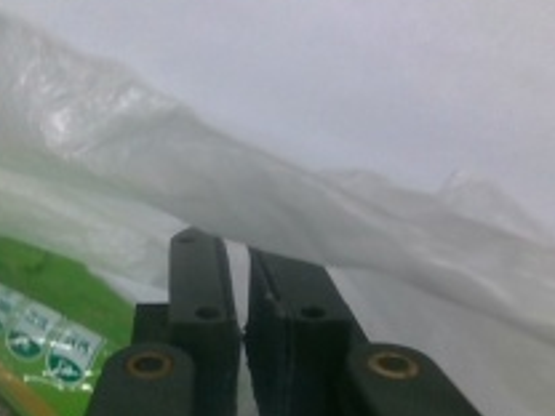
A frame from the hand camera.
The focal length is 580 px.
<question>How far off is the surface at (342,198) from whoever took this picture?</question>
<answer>I'd say 0.149 meters.</answer>
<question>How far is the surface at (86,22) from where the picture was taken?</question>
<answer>About 0.183 meters.</answer>
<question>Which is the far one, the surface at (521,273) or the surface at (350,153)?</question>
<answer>The surface at (350,153) is deeper.</answer>
